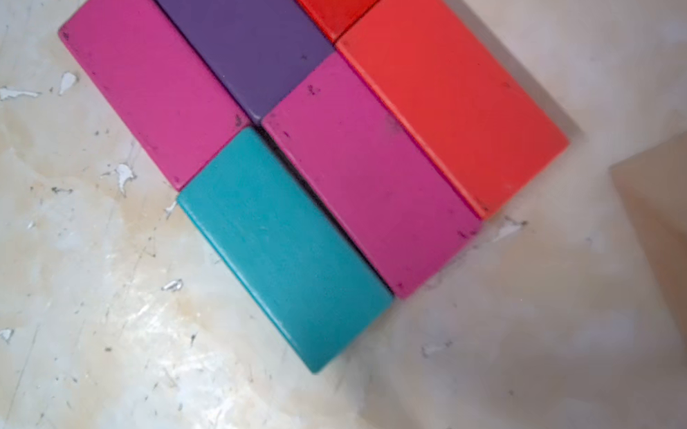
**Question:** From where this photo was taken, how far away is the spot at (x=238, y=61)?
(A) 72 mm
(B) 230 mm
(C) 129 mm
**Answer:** C

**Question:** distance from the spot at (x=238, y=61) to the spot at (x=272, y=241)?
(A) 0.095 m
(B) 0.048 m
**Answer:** B

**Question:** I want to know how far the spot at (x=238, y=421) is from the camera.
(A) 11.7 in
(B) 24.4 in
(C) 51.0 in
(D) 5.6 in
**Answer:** D

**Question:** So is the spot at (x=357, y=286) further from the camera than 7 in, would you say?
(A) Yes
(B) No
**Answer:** B

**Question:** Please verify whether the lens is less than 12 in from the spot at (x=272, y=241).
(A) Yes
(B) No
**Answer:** A

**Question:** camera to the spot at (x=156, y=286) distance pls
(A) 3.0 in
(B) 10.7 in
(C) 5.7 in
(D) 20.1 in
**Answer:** C

